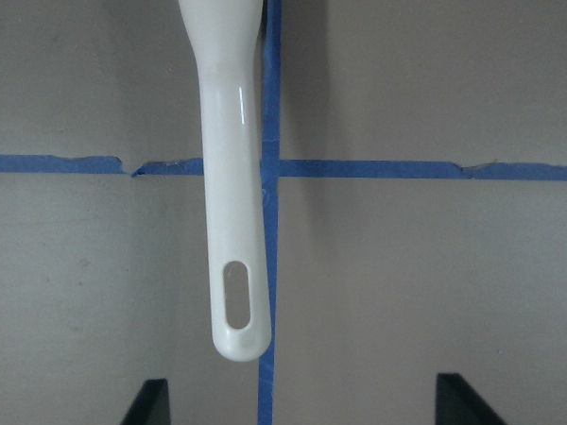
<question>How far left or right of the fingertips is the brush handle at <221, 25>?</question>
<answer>left 30mm</answer>
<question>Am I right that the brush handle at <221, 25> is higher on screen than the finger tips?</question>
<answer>yes</answer>
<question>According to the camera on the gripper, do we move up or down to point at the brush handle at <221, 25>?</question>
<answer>up</answer>
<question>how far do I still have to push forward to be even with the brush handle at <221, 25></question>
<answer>30mm</answer>
